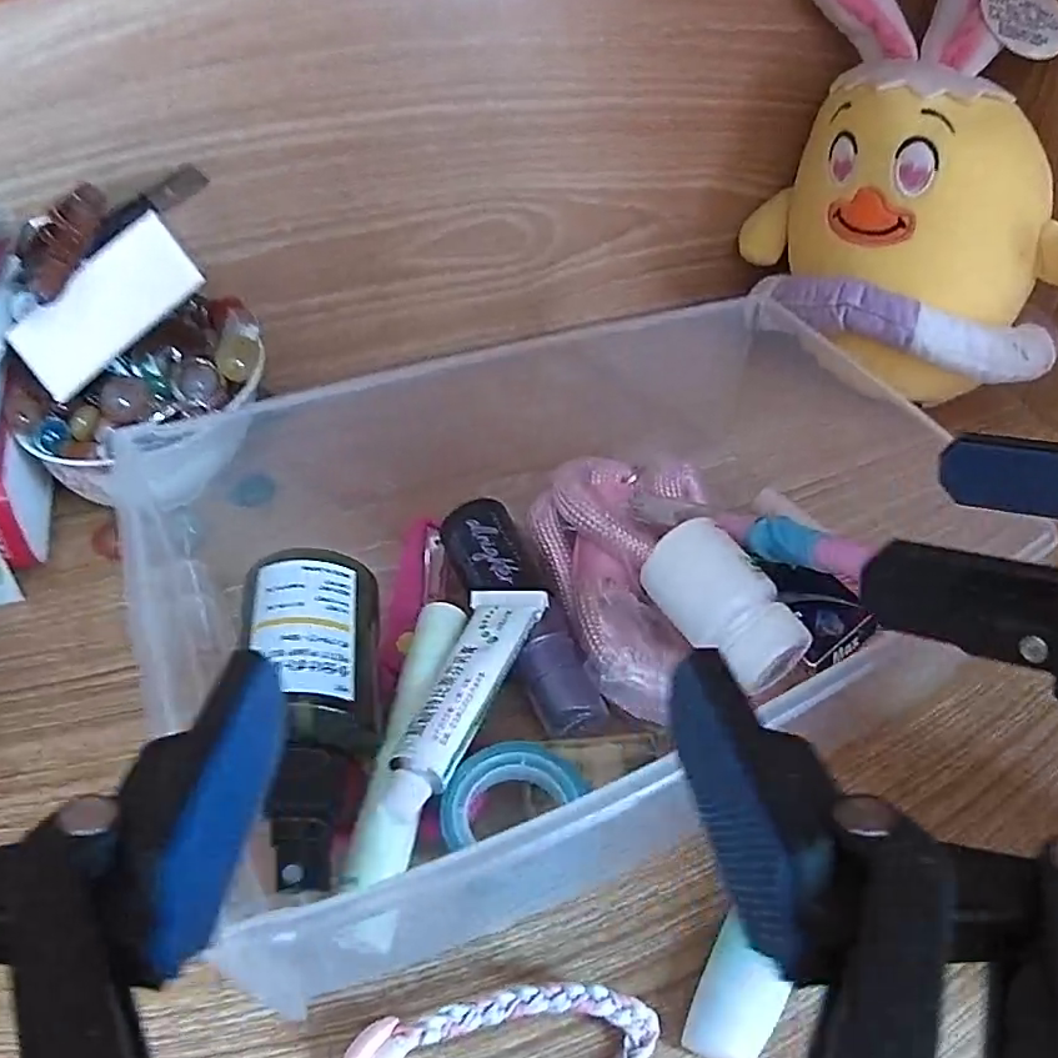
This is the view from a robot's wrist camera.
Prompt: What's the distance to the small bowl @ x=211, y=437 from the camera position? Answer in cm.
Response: ~23.0 cm

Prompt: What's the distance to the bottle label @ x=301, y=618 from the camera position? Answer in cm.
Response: ~19.7 cm

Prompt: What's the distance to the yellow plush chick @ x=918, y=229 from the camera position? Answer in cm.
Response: ~30.1 cm

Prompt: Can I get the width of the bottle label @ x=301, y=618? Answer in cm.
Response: ~2.9 cm

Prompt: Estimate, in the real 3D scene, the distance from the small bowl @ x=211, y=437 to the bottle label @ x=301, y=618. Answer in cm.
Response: ~7.0 cm

